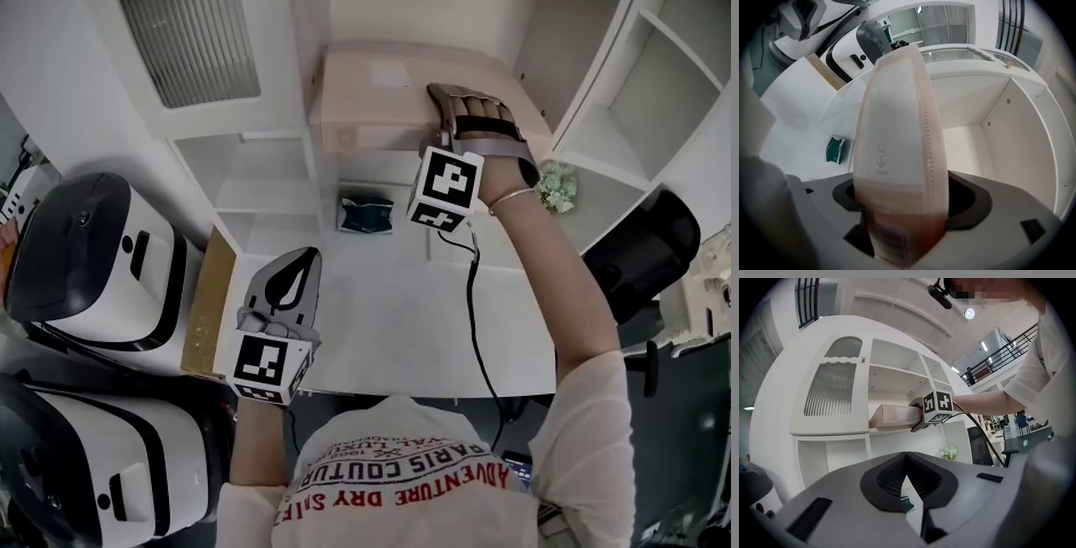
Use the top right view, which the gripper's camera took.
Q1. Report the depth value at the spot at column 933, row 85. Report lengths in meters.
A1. Depth: 0.147 m.

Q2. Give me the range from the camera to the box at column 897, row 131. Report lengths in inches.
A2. It's about 3.1 in away.

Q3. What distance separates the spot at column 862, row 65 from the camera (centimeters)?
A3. That's 53.7 cm.

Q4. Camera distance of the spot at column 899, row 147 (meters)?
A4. 0.075 m or so.

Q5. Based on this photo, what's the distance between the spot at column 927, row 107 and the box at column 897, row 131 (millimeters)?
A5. Close to 42 mm.

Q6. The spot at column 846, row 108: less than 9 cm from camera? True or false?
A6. False

